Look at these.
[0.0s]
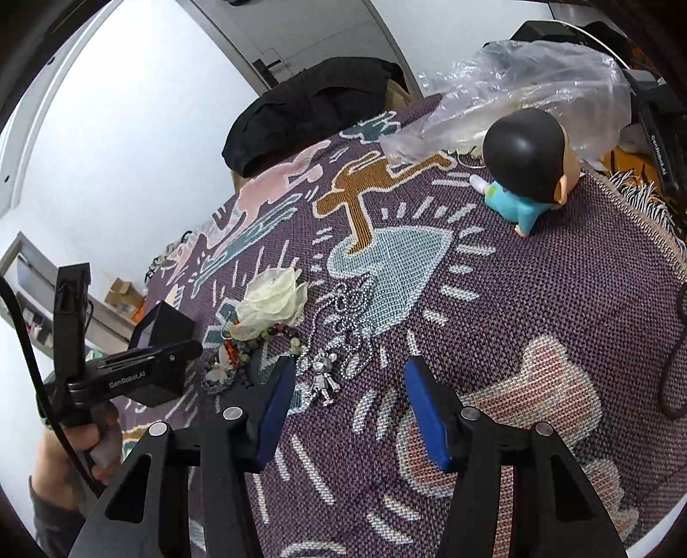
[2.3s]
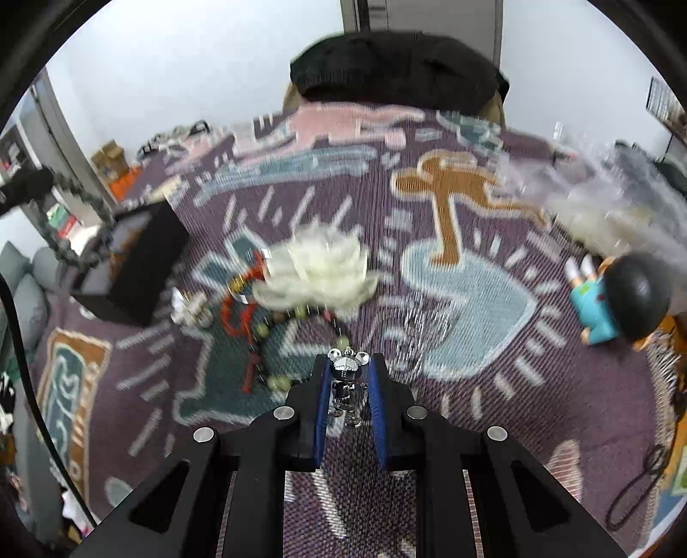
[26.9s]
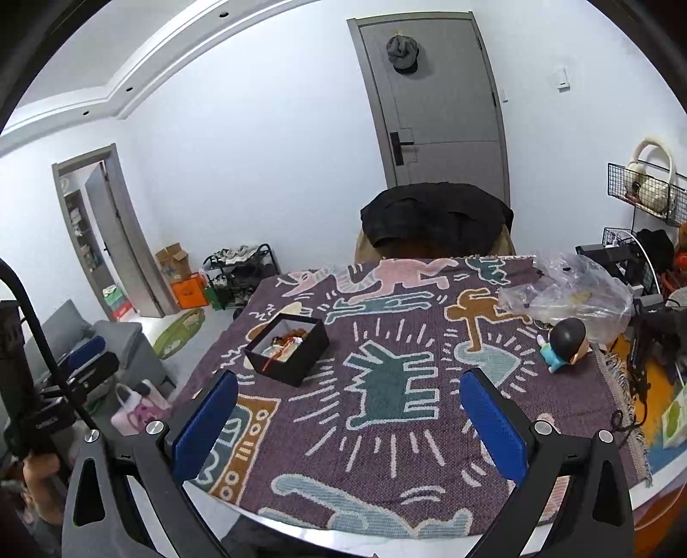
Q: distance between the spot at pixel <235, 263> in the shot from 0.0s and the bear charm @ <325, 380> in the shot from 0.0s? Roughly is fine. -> about 25 centimeters
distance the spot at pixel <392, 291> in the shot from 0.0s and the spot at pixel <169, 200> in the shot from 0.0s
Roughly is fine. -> about 201 centimeters
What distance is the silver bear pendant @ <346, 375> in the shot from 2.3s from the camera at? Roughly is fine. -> about 12 centimeters
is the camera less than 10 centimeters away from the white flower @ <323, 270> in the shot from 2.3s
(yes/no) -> no
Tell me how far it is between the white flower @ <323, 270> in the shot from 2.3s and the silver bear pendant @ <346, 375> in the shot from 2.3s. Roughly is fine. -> about 8 centimeters
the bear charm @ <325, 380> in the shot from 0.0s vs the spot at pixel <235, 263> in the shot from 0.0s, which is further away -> the spot at pixel <235, 263> in the shot from 0.0s
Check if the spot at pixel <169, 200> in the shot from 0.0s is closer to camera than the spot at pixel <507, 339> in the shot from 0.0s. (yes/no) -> no
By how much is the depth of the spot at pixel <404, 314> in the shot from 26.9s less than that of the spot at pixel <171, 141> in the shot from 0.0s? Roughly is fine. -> 70 centimeters
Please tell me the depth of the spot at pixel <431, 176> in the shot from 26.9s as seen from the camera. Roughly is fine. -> about 162 centimeters
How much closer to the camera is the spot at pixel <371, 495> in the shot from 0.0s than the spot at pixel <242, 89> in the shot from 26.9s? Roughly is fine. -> 131 centimeters
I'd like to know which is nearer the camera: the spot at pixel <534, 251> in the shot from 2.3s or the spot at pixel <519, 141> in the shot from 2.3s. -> the spot at pixel <534, 251> in the shot from 2.3s
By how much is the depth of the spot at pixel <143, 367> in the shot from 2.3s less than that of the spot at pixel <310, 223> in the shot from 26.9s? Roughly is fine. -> 181 centimeters
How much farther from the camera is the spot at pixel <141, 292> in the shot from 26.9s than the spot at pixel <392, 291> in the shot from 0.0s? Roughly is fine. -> 226 centimeters
